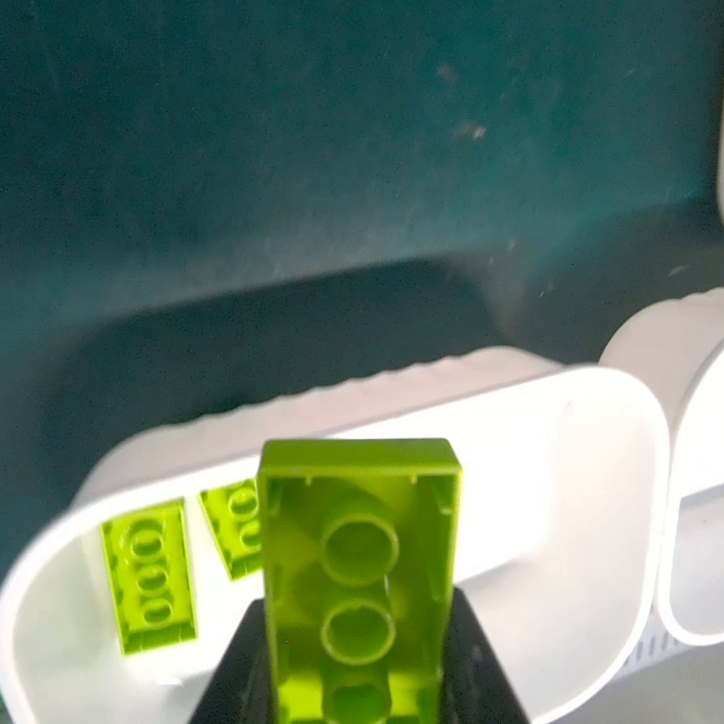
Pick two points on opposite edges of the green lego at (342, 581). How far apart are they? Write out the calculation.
True size ~ 3.1 cm
Edge pixels: (264, 581), (452, 581)
Size in pixels = 452 - 264 = 188 px
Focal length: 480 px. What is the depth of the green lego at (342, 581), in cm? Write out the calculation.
Depth = focal length * true size / size in pixels = 480 * 3.1 / 188 = 7.9 cm
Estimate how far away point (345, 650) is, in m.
0.078
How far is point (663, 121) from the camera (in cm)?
22.1
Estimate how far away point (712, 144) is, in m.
0.232
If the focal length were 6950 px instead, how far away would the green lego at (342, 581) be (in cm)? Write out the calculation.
Depth = focal length * true size / size in pixels = 6950 * 3.1 / 188 = 114.6 cm
